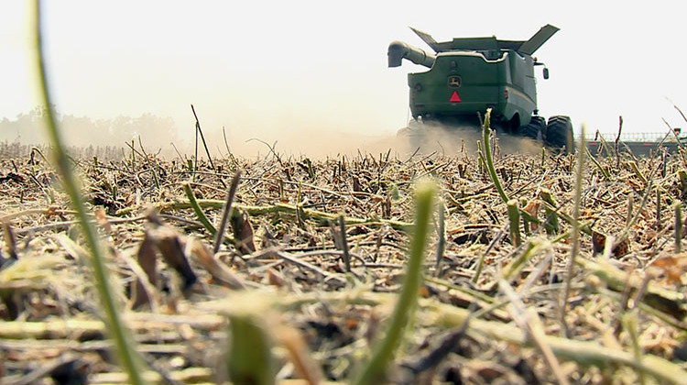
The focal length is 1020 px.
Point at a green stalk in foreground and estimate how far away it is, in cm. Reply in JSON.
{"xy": [491, 159], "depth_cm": 173.8}
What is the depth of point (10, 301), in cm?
154.9
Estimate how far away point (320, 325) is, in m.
1.535
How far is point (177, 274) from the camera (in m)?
1.560
